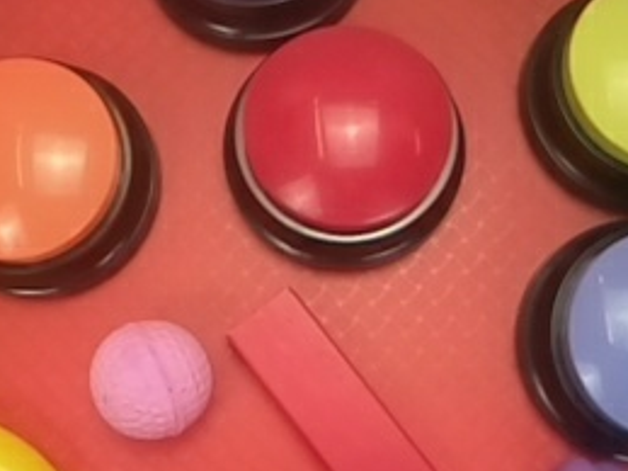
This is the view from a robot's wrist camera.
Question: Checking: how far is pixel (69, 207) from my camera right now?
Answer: 0.268 metres

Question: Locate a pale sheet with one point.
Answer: I can't spot any pale sheet.

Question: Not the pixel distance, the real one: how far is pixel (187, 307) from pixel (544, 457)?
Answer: 0.141 metres

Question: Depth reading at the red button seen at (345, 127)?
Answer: 0.267 metres

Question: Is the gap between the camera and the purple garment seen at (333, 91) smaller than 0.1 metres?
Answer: I don't see a purple garment.

